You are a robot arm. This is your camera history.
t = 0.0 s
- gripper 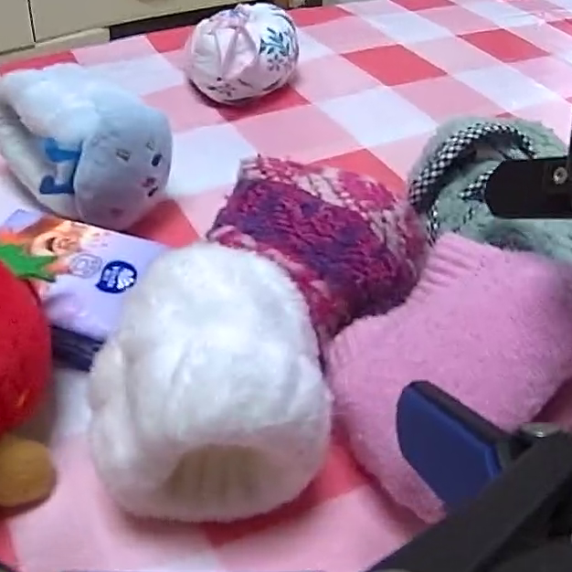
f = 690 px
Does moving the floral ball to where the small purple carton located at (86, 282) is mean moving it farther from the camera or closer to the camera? closer
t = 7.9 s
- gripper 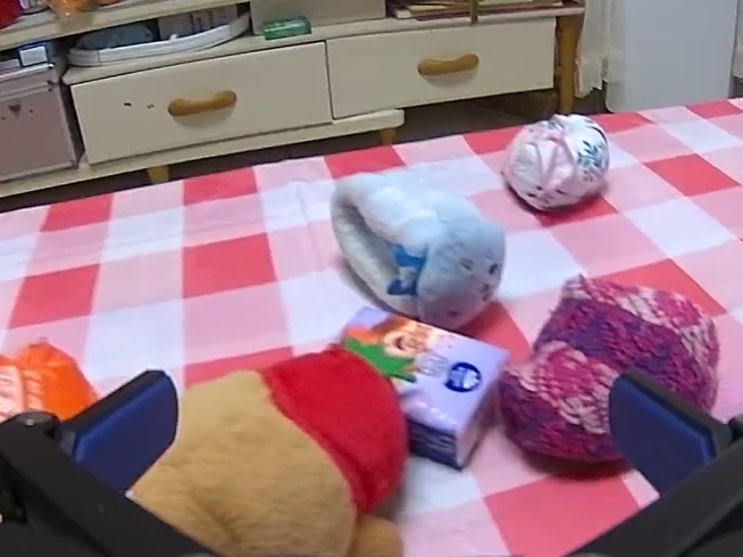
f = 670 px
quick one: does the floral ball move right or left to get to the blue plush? left
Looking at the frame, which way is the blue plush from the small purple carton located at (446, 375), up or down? up
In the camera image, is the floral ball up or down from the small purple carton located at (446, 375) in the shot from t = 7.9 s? up
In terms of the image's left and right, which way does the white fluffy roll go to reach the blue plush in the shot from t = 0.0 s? left
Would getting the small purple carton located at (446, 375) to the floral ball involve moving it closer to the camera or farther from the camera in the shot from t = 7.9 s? farther
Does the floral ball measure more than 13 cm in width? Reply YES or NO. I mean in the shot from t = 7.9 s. NO
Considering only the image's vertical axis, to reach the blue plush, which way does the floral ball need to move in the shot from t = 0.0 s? down
